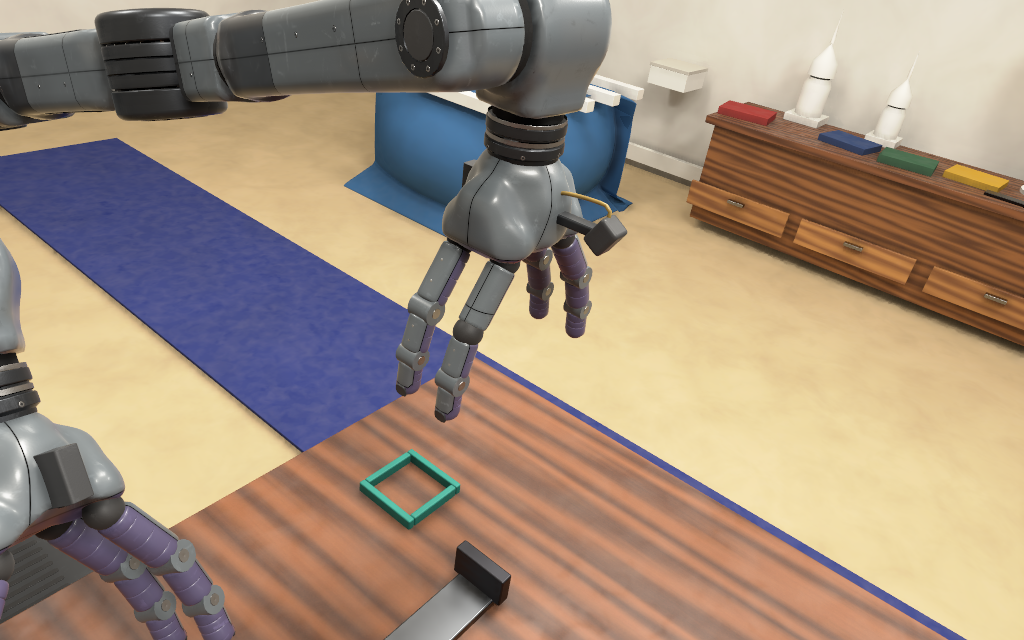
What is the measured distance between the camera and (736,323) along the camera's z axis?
2834mm

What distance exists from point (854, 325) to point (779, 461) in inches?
42.80

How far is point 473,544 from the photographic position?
2.422 ft

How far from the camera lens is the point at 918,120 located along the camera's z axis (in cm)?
329.5

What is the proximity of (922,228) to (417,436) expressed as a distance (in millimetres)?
2829

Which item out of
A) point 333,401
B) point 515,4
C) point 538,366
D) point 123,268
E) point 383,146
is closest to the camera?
point 515,4

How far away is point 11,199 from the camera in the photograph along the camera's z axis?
291.9 centimetres

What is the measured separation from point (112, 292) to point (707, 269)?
2411mm

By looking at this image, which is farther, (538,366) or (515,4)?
(538,366)

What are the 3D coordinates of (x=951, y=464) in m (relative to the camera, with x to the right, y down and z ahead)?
(1.396, 0.459, 2.239)

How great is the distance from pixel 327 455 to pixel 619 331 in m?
1.96

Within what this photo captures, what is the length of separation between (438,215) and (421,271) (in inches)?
18.15

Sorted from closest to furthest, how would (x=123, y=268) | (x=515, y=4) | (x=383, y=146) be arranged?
(x=515, y=4) < (x=123, y=268) < (x=383, y=146)

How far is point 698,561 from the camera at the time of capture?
0.76 metres

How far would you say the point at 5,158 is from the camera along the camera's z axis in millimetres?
3249

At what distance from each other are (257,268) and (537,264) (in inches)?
90.16

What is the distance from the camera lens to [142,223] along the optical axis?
2.88 metres

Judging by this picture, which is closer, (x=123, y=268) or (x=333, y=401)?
(x=333, y=401)

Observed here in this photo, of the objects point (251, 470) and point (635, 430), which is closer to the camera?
point (251, 470)

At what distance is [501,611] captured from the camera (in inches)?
26.57

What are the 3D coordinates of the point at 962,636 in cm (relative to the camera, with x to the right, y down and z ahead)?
(107.8, 75.7, 168.7)

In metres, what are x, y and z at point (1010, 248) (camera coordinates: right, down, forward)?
(1.967, -0.282, 2.781)

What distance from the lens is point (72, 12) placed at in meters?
3.72
